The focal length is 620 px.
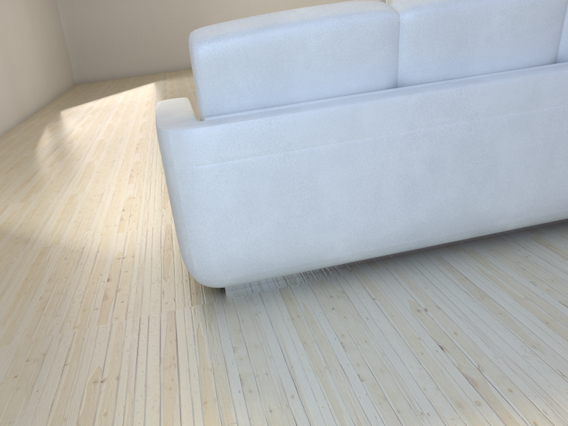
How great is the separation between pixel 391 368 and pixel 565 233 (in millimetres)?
1007

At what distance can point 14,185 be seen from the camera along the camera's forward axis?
3.98 metres

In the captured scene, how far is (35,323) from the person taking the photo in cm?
202

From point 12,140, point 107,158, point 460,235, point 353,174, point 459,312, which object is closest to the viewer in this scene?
point 459,312

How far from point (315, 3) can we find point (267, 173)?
1076cm

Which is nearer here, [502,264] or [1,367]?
[1,367]

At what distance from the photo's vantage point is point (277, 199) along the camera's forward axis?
186cm

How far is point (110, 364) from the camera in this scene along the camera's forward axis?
1.70m

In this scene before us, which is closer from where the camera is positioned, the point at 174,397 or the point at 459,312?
the point at 174,397

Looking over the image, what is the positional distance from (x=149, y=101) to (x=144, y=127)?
196 centimetres

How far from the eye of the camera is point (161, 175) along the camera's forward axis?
12.3ft

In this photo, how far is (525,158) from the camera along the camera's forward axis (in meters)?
1.98

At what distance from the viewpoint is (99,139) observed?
5282 millimetres

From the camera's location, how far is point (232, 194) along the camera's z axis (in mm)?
1836

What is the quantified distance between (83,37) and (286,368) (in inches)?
432

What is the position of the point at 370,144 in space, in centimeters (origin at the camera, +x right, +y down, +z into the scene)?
(27, -21, 187)

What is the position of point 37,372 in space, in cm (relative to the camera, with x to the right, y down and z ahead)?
(-67, 43, 172)

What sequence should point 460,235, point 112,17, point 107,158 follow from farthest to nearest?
1. point 112,17
2. point 107,158
3. point 460,235

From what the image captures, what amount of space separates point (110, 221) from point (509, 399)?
214 centimetres

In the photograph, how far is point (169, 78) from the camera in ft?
33.7

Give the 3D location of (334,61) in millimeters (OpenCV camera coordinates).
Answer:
(153, -464, 1875)

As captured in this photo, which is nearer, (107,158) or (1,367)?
(1,367)

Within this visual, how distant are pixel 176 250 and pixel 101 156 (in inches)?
92.4
